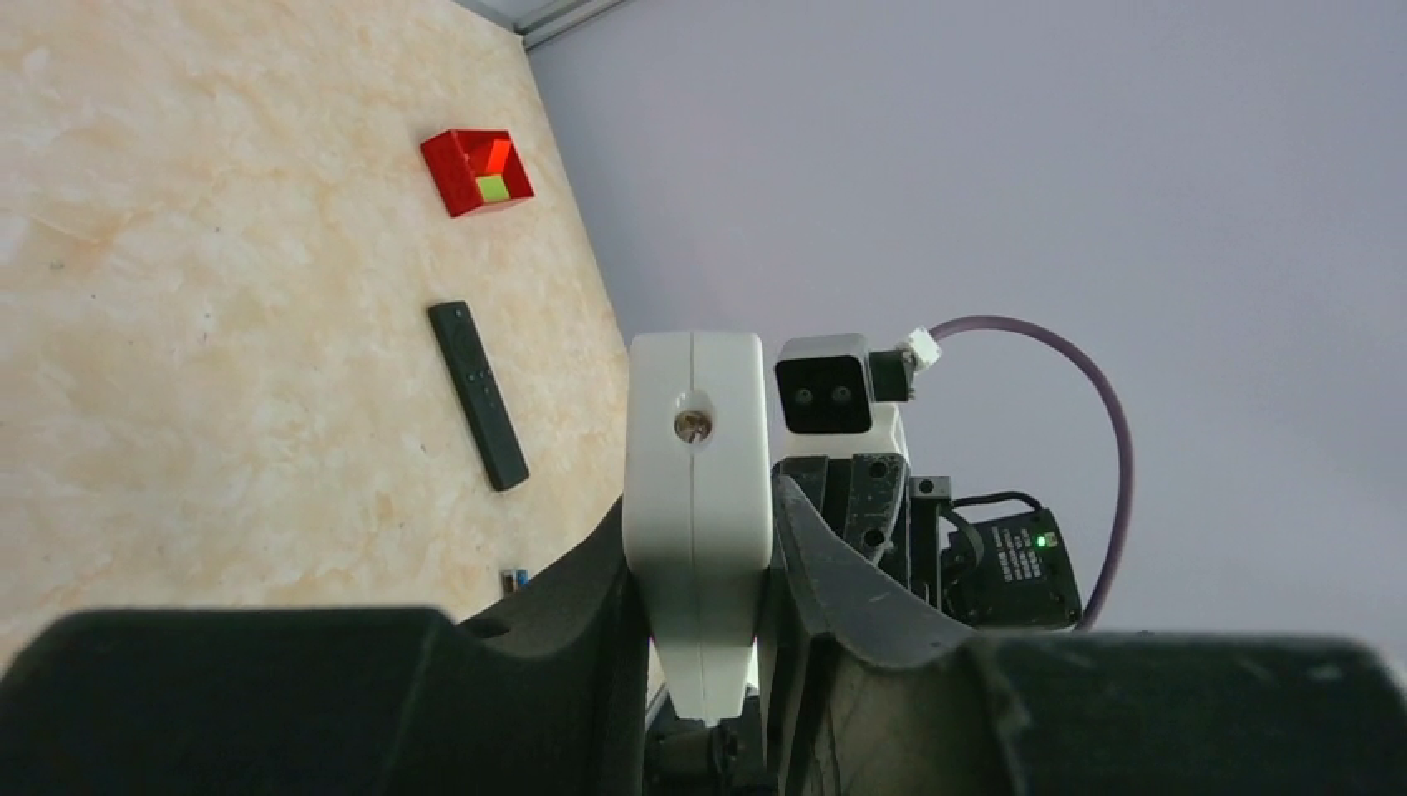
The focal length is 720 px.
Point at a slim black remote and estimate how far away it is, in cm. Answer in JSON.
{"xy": [462, 347], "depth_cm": 54.8}
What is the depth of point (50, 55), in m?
0.341
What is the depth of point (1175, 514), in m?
0.763
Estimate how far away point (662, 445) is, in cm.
10.1
